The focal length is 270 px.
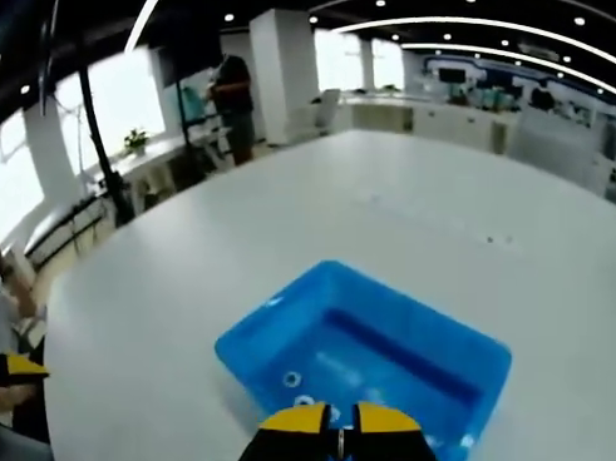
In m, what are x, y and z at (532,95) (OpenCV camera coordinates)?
(3.506, -2.479, 2.800)

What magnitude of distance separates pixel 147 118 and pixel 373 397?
445.9 centimetres

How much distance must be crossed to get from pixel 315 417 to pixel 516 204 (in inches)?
20.12

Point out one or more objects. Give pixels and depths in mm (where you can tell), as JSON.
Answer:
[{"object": "blue container", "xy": [246, 343], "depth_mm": 181}, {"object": "tweezers", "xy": [338, 445]}]

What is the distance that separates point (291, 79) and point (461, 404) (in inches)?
159.65

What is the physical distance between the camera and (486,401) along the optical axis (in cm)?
10.2

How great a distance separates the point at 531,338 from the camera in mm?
168

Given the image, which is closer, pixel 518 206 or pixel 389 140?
pixel 518 206

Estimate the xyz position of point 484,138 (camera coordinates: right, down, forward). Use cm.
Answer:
(147.4, -87.1, 184.3)

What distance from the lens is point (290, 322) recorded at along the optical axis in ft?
0.685

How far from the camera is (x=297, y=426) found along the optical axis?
0.071 metres

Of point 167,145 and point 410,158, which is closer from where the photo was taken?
point 410,158

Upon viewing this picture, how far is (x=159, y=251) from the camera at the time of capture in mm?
407

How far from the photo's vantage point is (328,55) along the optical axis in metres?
4.094

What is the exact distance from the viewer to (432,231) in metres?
0.340

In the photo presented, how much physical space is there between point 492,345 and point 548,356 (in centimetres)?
10.8

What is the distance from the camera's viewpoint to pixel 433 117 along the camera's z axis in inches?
83.85

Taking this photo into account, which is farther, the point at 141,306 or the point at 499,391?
the point at 141,306
